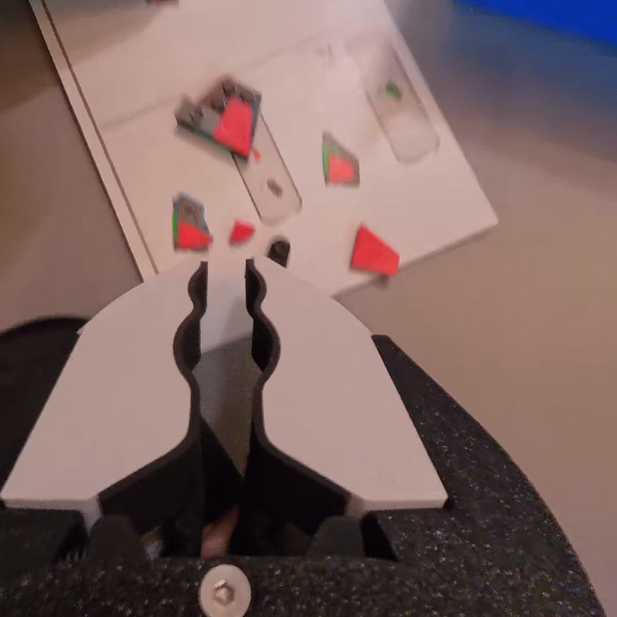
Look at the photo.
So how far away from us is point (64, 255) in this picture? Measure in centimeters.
15.0

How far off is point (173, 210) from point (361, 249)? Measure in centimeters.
7.0

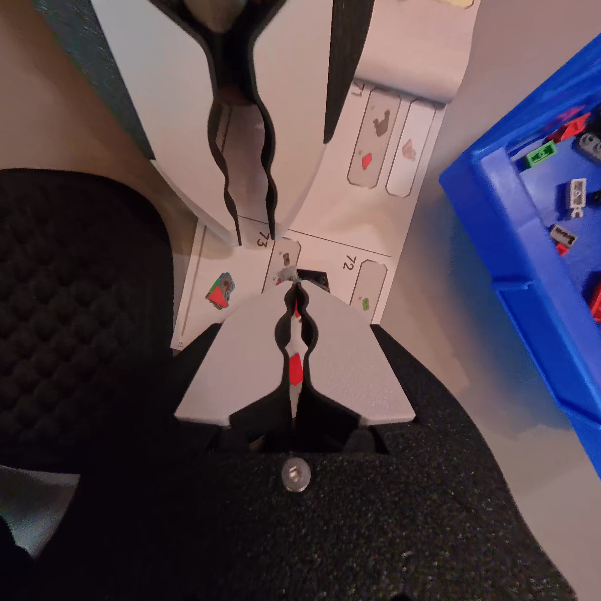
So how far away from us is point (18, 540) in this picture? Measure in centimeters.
18.1

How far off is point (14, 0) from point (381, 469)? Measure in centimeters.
28.9

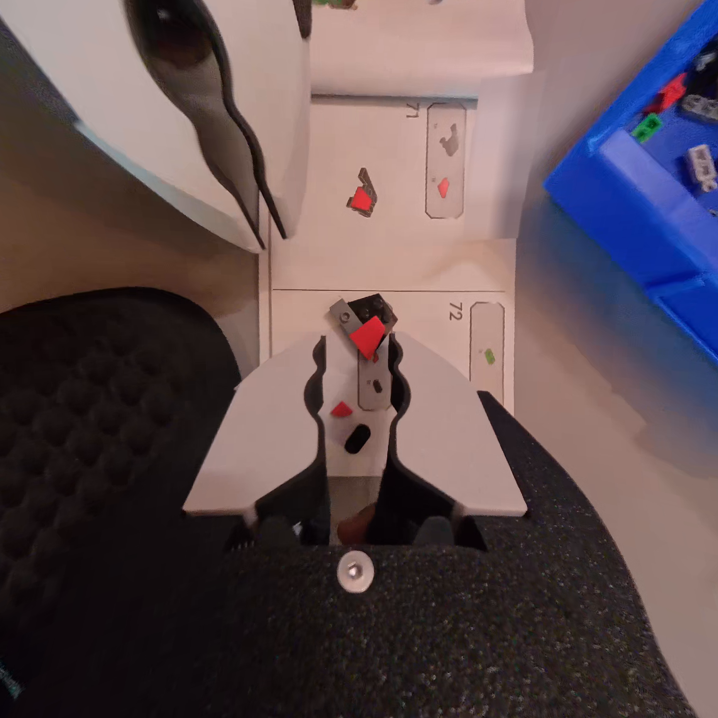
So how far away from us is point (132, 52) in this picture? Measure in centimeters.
7.4

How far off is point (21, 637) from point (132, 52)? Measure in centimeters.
22.2

